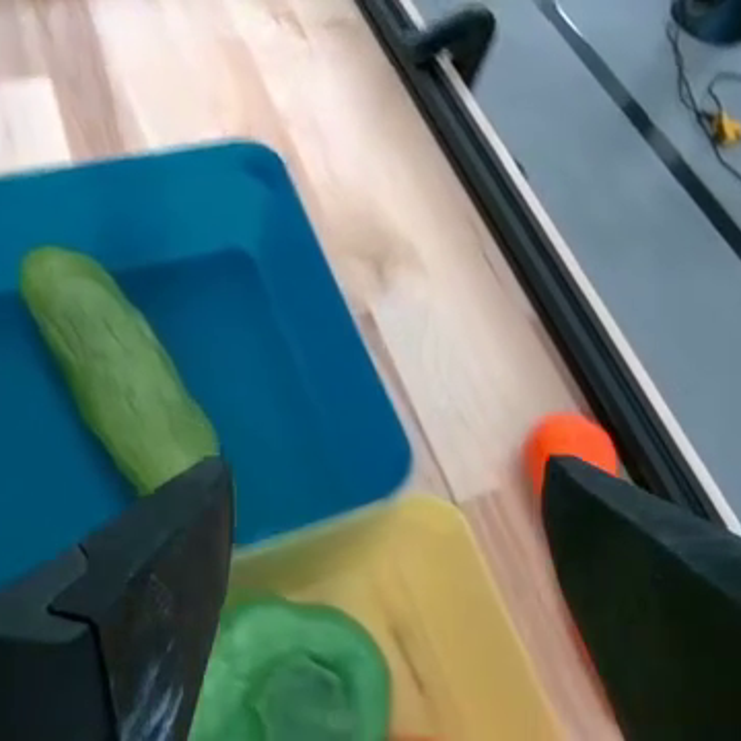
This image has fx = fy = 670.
- Which side should the gripper move toward to decrease its distance from the black frame rail located at (x=457, y=33)?
- Right
- Horizontal direction for moving the blue tray located at (x=5, y=484) to the yellow tray located at (x=385, y=562)? (left/right)
- Right
- The blue tray located at (x=5, y=484) stays put while the black frame rail located at (x=457, y=33) is moved to it. Is that move closer to the camera or farther from the camera?
- Closer
